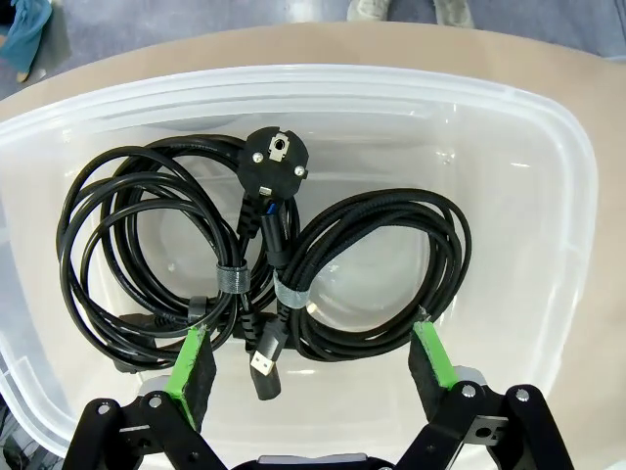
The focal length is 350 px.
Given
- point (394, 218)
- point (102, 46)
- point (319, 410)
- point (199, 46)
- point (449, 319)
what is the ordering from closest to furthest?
point (394, 218), point (199, 46), point (449, 319), point (319, 410), point (102, 46)

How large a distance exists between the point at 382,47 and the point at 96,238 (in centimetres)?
21.8

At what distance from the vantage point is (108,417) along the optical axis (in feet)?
0.271

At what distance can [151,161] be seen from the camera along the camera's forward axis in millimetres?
185

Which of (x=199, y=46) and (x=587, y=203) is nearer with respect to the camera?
(x=587, y=203)

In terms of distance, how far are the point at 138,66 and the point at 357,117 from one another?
15.8 centimetres

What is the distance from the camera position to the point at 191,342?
0.127 m

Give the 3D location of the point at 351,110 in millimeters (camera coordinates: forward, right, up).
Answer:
(197, 24, 77)

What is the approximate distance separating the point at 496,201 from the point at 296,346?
0.144 meters

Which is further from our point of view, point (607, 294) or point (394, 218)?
point (607, 294)

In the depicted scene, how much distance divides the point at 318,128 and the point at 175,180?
8.8 centimetres

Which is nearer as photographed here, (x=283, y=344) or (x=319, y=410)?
(x=283, y=344)

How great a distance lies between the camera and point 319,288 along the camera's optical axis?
247mm

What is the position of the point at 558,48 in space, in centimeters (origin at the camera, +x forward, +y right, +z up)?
(19.7, 19.2, 15.0)

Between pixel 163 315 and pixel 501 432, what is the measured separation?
199 millimetres

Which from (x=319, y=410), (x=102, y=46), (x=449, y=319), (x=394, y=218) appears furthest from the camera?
(x=102, y=46)

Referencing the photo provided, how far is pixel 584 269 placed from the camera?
0.126 m

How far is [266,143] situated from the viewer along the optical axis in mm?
163

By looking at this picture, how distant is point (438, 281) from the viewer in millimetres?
217

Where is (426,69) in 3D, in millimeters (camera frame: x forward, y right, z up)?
(209, 77, 116)

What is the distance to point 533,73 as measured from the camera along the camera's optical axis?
8.11 inches

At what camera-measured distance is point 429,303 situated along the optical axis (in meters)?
0.220

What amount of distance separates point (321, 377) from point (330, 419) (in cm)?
5.2
